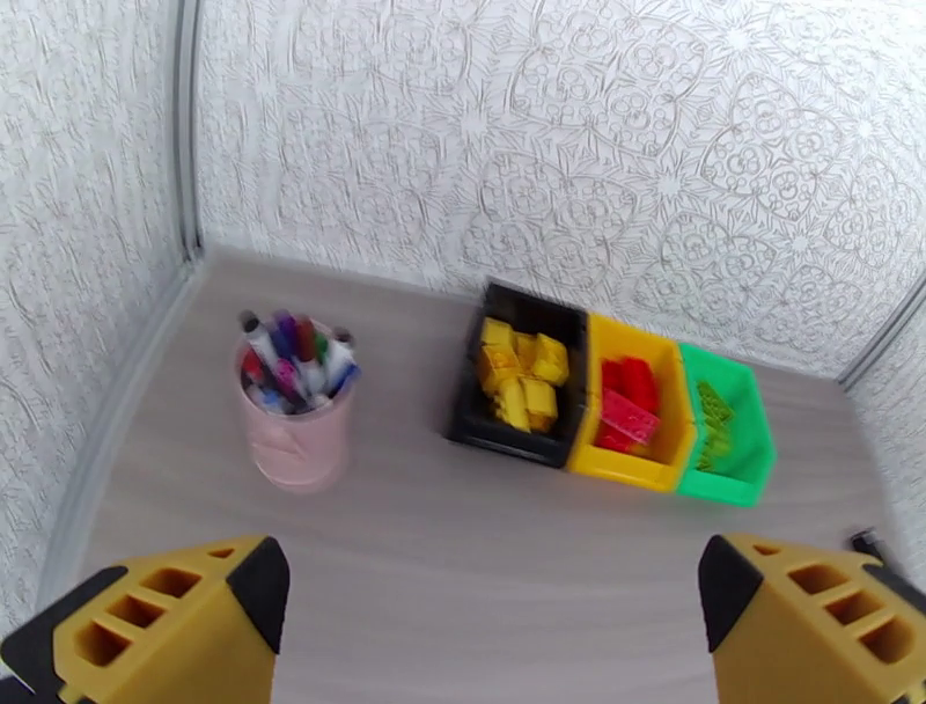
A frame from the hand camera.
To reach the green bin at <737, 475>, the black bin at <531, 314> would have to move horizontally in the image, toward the right.
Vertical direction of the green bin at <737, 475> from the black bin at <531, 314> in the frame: down
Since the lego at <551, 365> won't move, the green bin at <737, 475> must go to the left in the image to meet it.
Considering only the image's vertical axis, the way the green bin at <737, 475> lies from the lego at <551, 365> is down.
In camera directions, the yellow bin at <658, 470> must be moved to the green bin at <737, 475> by 13 cm right, 3 cm down and 4 cm forward.
